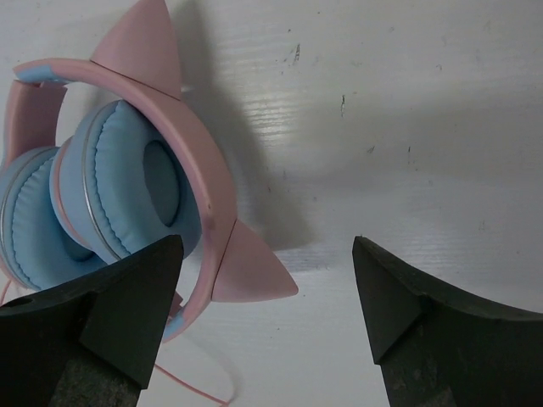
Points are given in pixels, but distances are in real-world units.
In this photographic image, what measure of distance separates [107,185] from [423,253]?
0.169 metres

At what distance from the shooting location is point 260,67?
0.599 ft

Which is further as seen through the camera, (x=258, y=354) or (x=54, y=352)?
(x=258, y=354)

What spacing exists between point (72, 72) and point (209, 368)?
224mm

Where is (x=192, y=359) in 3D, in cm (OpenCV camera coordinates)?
(-6.9, 12.6, 26.2)

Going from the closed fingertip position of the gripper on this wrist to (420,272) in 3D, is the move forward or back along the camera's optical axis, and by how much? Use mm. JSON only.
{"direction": "back", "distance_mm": 49}

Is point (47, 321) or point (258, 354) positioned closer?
point (47, 321)

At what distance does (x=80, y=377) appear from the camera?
7.5 centimetres

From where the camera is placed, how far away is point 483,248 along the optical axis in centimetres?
18.4

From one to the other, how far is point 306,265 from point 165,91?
130mm

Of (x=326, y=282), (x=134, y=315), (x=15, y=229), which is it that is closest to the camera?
(x=134, y=315)

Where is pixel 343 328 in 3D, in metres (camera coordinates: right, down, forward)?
(0.043, 0.085, 0.221)

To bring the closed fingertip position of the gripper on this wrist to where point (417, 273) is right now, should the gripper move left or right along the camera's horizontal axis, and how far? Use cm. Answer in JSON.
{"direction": "right", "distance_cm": 4.7}

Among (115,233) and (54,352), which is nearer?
(54,352)

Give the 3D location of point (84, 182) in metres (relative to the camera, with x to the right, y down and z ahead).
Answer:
(-0.083, -0.008, 0.140)

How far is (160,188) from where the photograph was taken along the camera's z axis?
0.541 ft

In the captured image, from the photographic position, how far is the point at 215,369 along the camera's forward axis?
0.260m

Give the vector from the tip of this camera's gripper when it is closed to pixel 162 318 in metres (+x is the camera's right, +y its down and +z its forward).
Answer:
(-0.038, 0.025, -0.024)

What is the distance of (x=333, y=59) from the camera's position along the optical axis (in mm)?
173

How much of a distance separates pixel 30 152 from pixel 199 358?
0.609 ft

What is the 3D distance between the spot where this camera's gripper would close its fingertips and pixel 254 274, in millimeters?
32

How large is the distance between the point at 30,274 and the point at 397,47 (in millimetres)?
219

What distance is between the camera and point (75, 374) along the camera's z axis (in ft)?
0.240

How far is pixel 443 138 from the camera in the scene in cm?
17.2

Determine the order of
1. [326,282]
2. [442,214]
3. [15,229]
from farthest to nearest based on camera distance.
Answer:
[326,282], [442,214], [15,229]

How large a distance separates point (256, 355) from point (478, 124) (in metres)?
0.209

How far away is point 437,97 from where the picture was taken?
167mm
